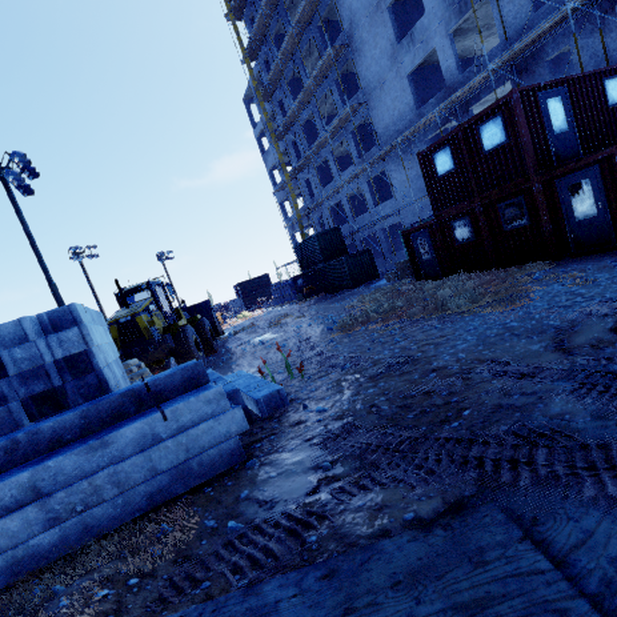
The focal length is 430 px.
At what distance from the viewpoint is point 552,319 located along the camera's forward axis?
24.7 ft

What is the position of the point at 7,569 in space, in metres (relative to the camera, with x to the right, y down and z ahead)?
(-3.49, 3.05, 4.74)

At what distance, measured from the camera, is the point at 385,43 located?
2882cm

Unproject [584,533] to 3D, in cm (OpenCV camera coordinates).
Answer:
(184, 151, 268)

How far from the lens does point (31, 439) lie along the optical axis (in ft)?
18.1

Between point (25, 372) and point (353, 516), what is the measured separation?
18.0ft

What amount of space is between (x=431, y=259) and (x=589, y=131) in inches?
274

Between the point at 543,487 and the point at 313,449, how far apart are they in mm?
2929

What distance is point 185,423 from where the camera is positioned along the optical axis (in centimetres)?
579

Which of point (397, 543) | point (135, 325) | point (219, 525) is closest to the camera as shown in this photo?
point (397, 543)

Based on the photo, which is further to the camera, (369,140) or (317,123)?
(317,123)

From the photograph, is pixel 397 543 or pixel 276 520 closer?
pixel 397 543

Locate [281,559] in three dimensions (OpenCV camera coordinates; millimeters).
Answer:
(-233, 2194, 3523)

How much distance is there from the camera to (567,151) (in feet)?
44.8

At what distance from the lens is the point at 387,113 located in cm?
3085

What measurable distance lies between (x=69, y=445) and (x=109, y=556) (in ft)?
5.51

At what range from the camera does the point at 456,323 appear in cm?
982

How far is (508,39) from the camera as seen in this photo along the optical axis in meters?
21.3

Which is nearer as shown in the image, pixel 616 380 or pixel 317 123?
pixel 616 380

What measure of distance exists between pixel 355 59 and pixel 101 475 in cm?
3376

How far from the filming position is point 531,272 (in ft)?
42.5

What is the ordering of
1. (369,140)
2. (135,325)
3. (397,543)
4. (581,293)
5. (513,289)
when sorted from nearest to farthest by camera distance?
(397,543) < (581,293) < (513,289) < (135,325) < (369,140)

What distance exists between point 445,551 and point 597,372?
10.9 feet
